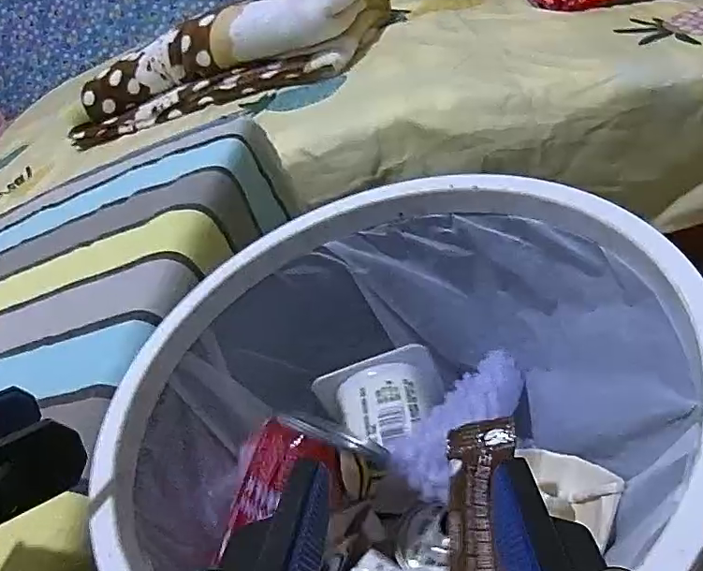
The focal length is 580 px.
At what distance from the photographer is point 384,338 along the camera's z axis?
321 millimetres

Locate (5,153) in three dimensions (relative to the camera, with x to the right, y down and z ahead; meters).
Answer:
(-0.843, -0.335, 1.200)

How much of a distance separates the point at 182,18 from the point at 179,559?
1.488 metres

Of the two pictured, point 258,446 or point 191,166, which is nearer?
point 258,446

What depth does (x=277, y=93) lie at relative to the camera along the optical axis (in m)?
0.738

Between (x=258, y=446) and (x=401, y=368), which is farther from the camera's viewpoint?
(x=401, y=368)

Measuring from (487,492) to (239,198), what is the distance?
0.968ft

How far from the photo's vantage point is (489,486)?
0.609 feet

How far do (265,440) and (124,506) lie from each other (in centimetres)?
6.1

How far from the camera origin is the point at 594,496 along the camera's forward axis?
19.0 cm

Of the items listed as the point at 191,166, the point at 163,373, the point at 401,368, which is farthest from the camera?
the point at 191,166

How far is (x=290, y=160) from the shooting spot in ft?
1.872

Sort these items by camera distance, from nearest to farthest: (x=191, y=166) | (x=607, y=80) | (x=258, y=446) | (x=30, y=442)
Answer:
(x=30, y=442) < (x=258, y=446) < (x=191, y=166) < (x=607, y=80)

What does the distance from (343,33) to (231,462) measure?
61.6 centimetres

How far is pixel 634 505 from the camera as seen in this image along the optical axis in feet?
0.565

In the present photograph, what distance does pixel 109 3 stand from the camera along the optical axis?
1340 mm

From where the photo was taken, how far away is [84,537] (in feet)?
0.665

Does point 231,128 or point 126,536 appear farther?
point 231,128

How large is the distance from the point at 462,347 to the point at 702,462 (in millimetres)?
188

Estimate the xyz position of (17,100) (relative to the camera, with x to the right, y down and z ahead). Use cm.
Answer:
(-102.3, -57.8, 149.0)

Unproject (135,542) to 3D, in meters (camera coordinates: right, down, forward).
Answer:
(-0.080, 0.090, 0.184)

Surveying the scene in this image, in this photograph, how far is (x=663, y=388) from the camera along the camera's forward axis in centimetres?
18.1

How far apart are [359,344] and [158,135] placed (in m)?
0.606
